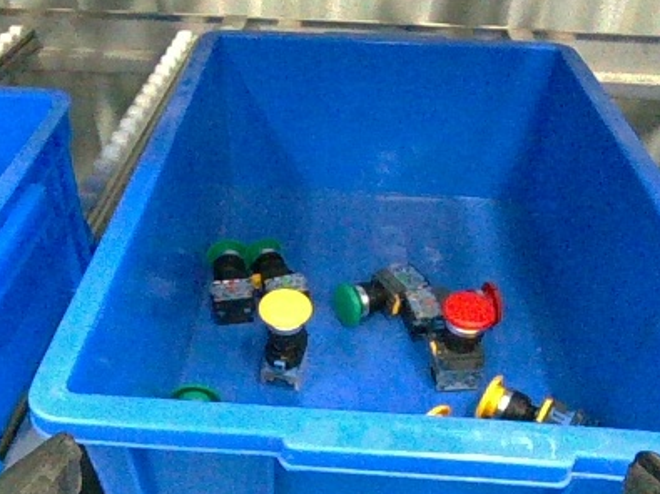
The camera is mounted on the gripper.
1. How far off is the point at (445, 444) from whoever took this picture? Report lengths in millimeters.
About 276 mm
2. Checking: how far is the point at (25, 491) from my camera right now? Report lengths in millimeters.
About 80 mm
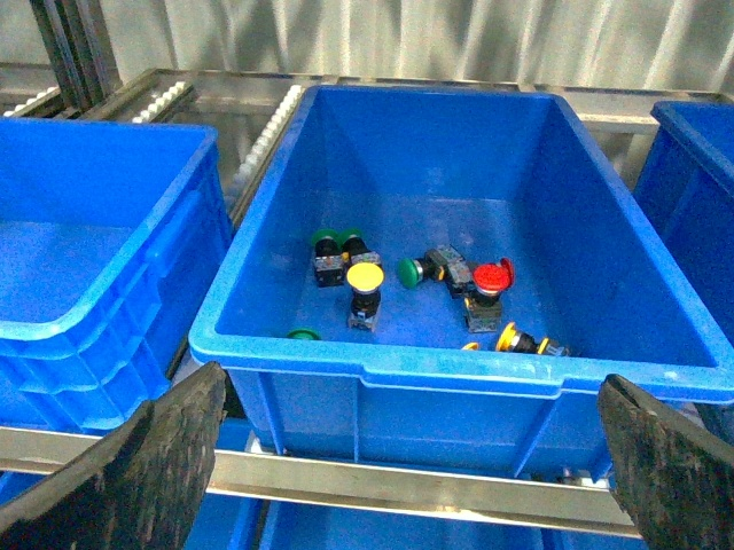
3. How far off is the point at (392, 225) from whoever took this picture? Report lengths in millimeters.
About 678 mm
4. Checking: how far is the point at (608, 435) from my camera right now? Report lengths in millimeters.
About 100 mm
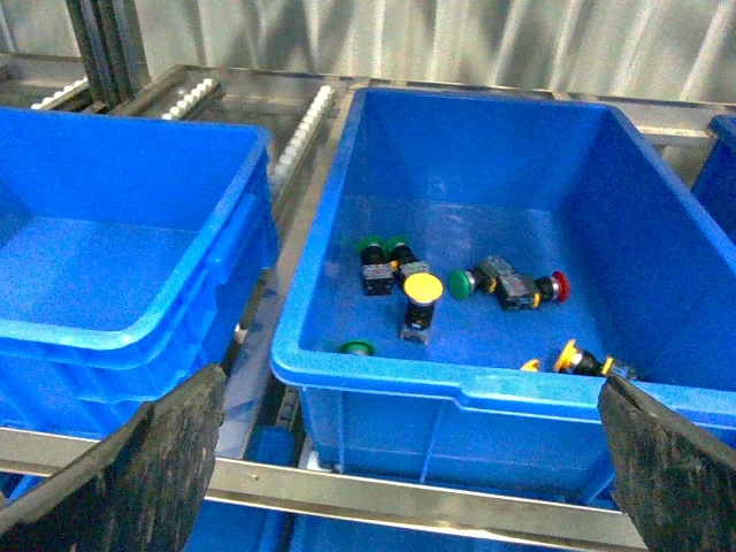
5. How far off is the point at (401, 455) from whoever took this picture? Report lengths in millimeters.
About 374 mm
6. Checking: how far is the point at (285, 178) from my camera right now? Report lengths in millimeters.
About 694 mm
